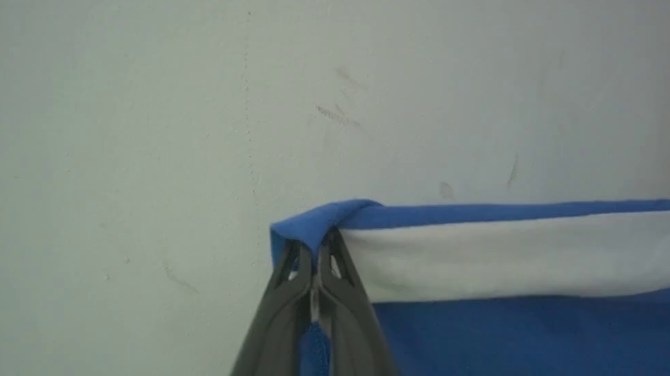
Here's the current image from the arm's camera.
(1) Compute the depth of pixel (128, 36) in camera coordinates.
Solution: 17.7 cm
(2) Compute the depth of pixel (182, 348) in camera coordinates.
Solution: 18.9 cm
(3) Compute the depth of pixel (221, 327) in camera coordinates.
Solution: 19.2 cm
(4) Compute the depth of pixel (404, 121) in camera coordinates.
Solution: 18.8 cm
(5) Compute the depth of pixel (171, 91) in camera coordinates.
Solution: 15.6 cm
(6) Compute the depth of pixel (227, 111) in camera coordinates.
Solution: 16.1 cm
